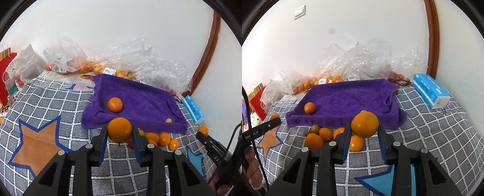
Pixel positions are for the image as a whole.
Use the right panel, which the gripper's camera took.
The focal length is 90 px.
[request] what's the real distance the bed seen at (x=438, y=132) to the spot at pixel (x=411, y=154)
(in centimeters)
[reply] 19.3 cm
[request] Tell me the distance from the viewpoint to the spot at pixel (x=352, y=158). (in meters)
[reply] 0.169 m
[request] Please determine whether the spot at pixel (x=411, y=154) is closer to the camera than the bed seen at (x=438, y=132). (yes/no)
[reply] yes
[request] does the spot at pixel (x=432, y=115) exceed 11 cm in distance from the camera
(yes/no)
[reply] yes
